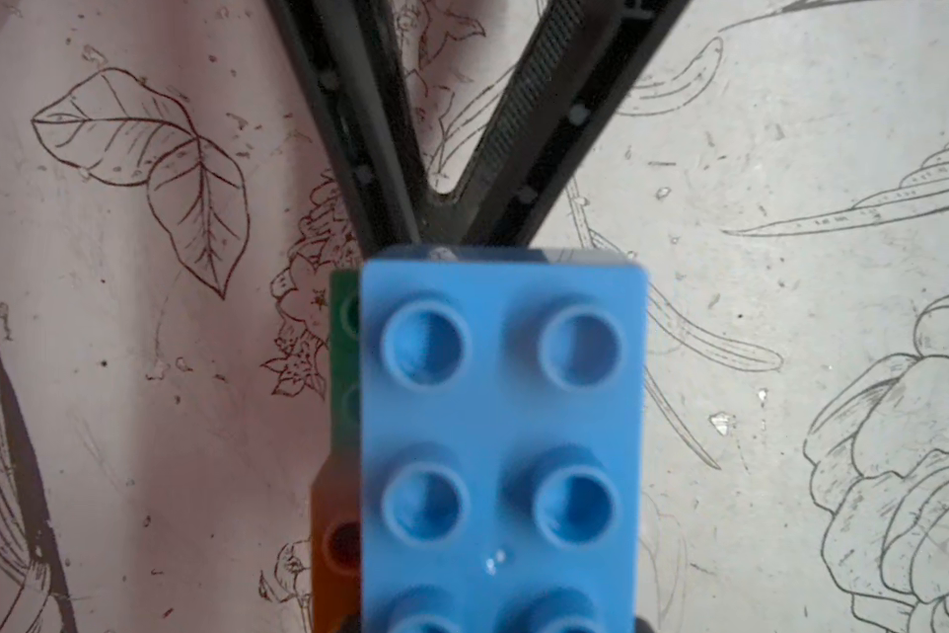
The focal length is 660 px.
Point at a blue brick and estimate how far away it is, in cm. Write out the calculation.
Position in the image: (506, 337)
Edge pixels: (362, 540), (637, 544)
Apparent size = sqrt((637 - 362)^2 + (544 - 540)^2) = 275 px
Real size ≈ 3.3 cm
Distance from the camera = focal length * real size / apparent size = 660 * 3.3 / 275 = 7.9 cm
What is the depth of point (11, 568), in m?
0.184
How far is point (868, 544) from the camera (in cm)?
20.2
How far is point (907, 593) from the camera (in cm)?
20.3
